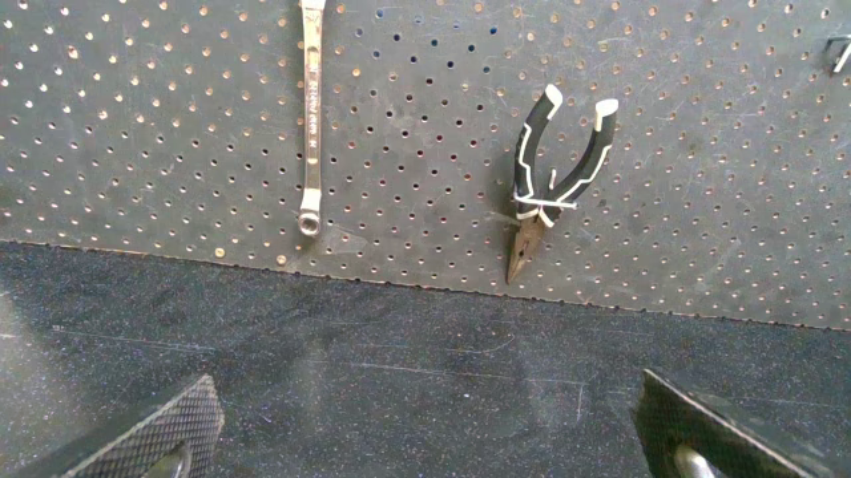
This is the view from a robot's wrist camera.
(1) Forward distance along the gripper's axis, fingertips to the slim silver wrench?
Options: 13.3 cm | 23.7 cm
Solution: 23.7 cm
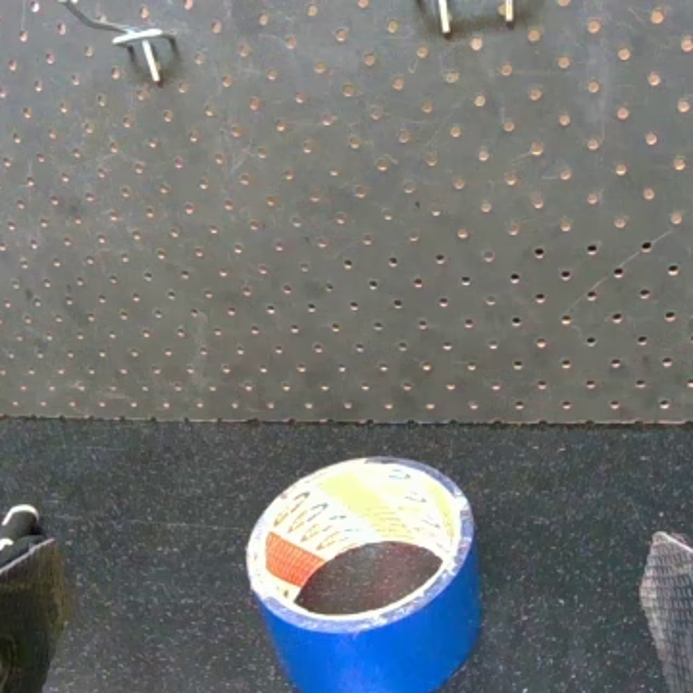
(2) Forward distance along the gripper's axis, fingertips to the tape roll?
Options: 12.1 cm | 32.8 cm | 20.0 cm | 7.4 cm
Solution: 7.4 cm
